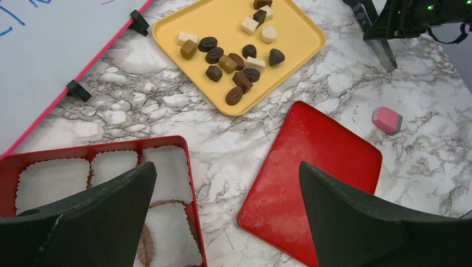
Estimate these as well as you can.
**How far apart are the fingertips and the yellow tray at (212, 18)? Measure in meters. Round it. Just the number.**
0.40

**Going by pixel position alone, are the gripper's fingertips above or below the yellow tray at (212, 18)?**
below

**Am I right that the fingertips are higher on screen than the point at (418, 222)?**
yes

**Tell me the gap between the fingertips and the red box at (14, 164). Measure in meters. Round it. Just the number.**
0.28

